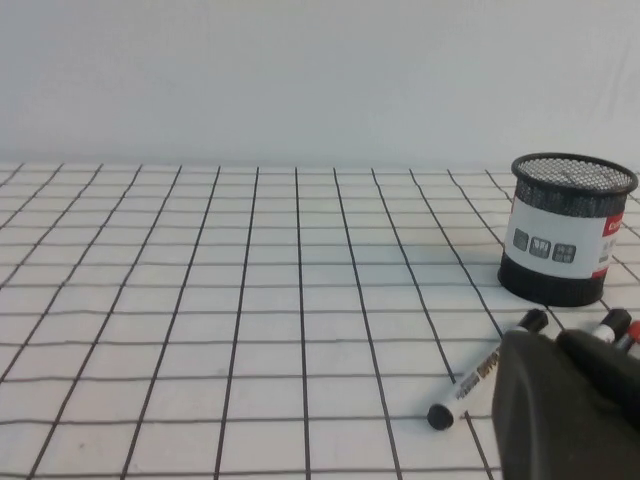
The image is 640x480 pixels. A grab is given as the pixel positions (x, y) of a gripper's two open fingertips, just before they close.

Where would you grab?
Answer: [[439, 383], [494, 409]]

